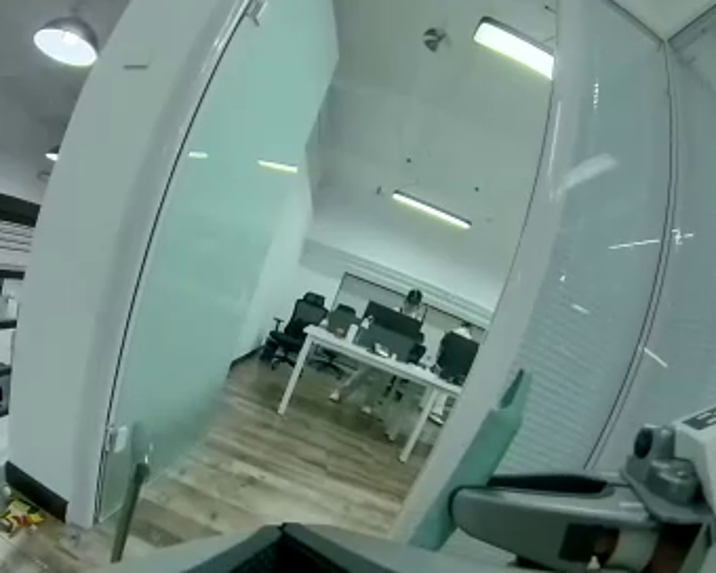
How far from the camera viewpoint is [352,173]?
527.9 cm

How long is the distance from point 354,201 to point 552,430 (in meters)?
4.855

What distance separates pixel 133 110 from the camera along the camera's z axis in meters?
0.690

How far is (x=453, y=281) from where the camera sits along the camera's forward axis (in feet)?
17.450

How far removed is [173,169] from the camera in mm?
735

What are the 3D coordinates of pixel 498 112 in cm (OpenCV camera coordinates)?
(153.9, -189.6, 340.8)

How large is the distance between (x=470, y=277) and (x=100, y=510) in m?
5.484

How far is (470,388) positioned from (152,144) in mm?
985

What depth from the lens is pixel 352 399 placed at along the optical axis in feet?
12.576

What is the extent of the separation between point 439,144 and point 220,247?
393.4 centimetres

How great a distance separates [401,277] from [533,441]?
4532mm

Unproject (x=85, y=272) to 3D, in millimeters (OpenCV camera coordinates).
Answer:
(-684, -77, 639)

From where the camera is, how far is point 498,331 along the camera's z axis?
2.480 ft

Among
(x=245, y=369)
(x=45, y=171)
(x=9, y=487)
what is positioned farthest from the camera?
(x=45, y=171)

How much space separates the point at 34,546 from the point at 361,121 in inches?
191.43

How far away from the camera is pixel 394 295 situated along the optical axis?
522.4 cm

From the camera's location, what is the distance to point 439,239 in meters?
5.328

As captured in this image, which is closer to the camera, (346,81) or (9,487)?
(9,487)

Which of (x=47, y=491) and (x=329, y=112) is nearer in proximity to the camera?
(x=47, y=491)

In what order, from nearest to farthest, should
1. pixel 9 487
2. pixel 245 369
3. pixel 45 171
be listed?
1. pixel 9 487
2. pixel 245 369
3. pixel 45 171

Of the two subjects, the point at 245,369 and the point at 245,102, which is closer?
the point at 245,102

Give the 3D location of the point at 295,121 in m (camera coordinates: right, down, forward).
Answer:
(-0.259, -0.793, 1.480)

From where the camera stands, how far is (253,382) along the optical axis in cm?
301.3
